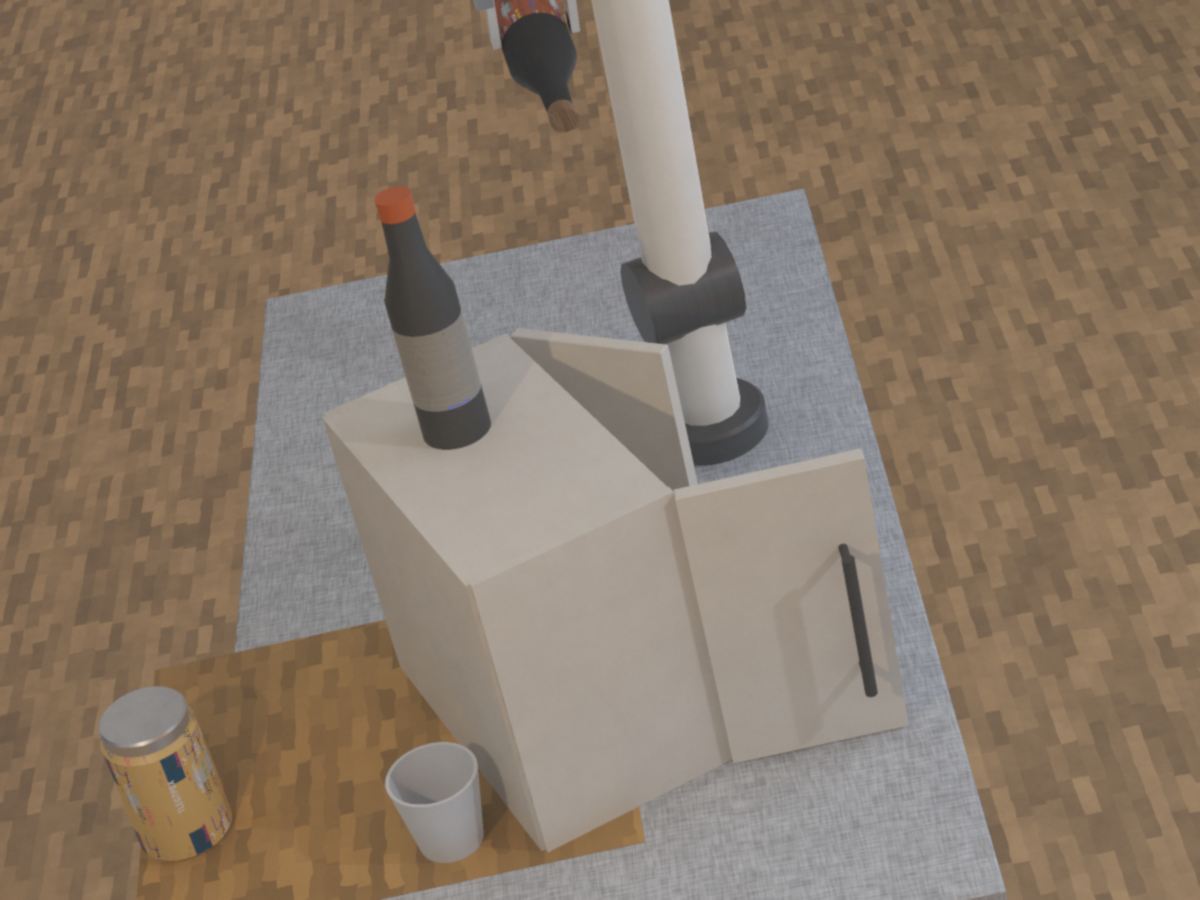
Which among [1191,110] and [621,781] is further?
[1191,110]

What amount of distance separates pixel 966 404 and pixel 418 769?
208.4cm

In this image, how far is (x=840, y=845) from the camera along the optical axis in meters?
2.037

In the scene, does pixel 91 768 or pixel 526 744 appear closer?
pixel 526 744

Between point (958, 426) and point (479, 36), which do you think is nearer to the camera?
point (958, 426)

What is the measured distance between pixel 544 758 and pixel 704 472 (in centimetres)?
53.6

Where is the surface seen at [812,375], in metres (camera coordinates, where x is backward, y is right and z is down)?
(-2.614, 0.224, -0.078)

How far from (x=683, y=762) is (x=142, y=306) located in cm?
295.4

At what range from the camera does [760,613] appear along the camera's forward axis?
2.051 m

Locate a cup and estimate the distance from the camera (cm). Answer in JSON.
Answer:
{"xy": [439, 799], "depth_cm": 214.3}

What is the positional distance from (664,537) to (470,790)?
0.277 meters

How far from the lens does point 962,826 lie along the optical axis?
2.027 meters

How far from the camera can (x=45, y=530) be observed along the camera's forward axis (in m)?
4.269

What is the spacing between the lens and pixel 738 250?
2.856m

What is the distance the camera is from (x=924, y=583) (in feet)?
12.082

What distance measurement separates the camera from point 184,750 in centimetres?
212.3

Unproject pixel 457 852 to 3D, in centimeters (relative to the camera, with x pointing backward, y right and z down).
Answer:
(-210.3, -12.1, 34.1)

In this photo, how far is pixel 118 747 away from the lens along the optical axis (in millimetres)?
2106
